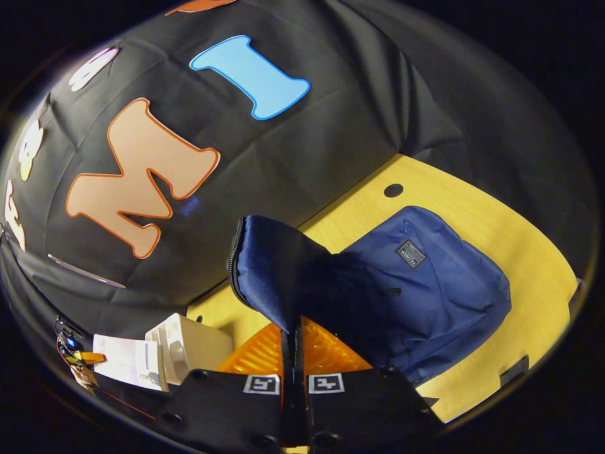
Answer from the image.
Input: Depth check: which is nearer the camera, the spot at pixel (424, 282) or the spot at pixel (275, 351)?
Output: spot at pixel (275, 351)
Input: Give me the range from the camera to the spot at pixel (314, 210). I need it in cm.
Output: 55.8
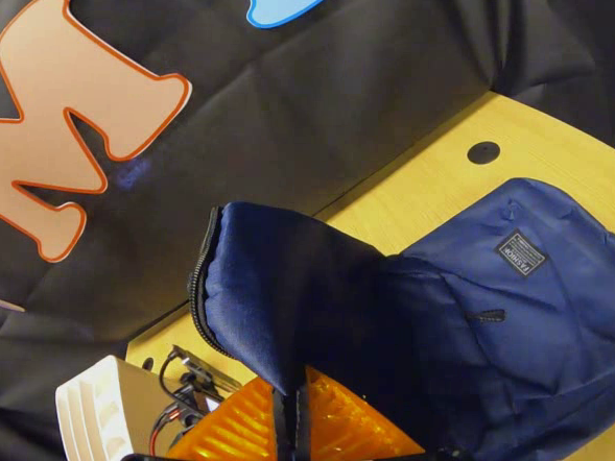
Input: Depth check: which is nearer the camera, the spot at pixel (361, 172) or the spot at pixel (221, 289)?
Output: spot at pixel (221, 289)
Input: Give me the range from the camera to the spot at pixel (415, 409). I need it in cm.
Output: 23.9
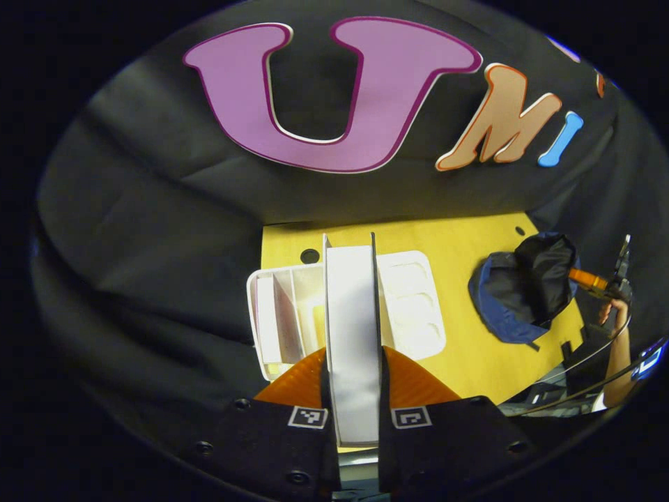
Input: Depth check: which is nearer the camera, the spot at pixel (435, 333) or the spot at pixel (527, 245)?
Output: spot at pixel (435, 333)
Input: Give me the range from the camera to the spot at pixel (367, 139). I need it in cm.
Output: 25.9
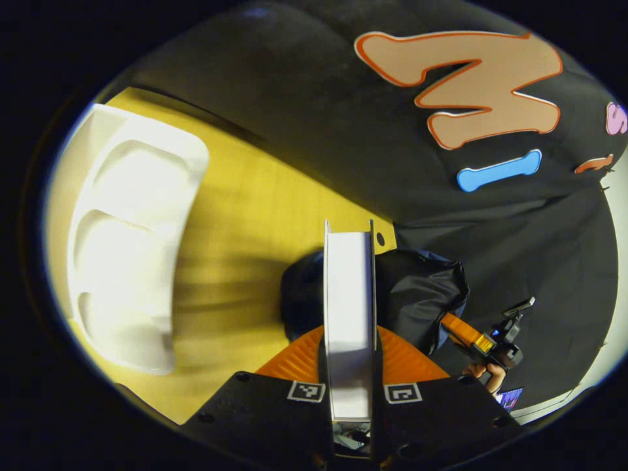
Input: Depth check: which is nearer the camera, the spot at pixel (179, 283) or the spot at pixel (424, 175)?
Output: spot at pixel (179, 283)
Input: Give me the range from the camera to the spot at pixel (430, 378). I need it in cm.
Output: 6.3
